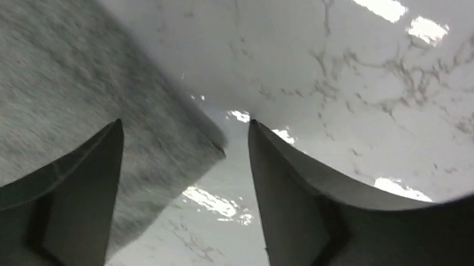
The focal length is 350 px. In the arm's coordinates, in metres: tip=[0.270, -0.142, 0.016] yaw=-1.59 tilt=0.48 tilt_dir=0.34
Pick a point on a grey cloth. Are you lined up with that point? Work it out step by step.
Grey cloth: at (23, 68)
Where the gripper would land: (188, 123)
Error right in the picture ≈ -0.076 m
Error up in the picture ≈ 0.023 m
Picture right, in the arm's axes = (cos(yaw), sin(yaw)) = (cos(-1.59), sin(-1.59)) = (-0.019, -1.000)
Picture up, in the arm's axes = (-sin(yaw), cos(yaw)) = (1.000, -0.019)
Move = error right · picture right + error up · picture up = -0.076 · (-0.019, -1.000) + 0.023 · (1.000, -0.019) = (0.024, 0.076) m
Target = tip + move = (0.270, -0.142) + (0.024, 0.076) = (0.294, -0.066) m
Distance to move = √(0.024² + 0.076²) = 0.080 m
Lined up (within 0.02 m)? 0.080 ≥ 0.02, so no
